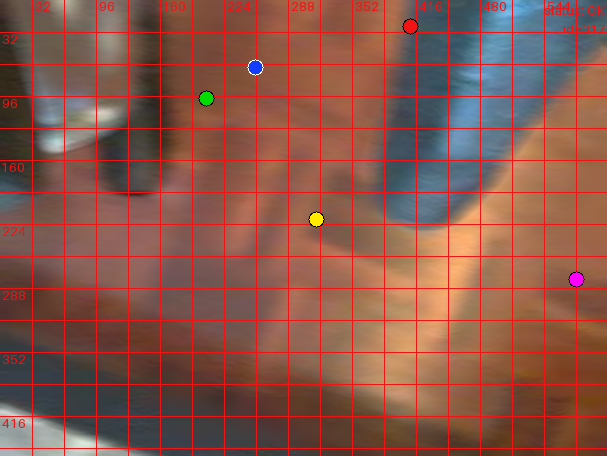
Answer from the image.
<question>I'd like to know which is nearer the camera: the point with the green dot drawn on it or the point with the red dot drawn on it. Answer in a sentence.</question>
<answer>Measured from the camera, the closer of the point with the green dot drawn on it and the point with the red dot drawn on it is the point with the red dot drawn on it.</answer>
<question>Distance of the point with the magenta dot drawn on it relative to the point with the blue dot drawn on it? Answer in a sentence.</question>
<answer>distance from the point with the blue dot drawn on it to the point with the magenta dot drawn on it is roughly 40.1 centimeters</answer>
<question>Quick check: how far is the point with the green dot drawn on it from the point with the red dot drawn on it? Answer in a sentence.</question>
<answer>Measured in 3D, the distance from the point with the green dot drawn on it to the point with the red dot drawn on it is 59.2 centimeters.</answer>
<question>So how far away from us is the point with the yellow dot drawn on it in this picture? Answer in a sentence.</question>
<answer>In camera coordinates, the point with the yellow dot drawn on it has a depth of 66.6 centimeters.</answer>
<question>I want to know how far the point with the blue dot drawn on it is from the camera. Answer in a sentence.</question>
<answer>Seen from the camera, the point with the blue dot drawn on it lies at a depth of 65.7 centimeters.</answer>
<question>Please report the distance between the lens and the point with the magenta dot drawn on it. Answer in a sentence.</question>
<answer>The range from the camera to the point with the magenta dot drawn on it is 69.2 centimeters.</answer>
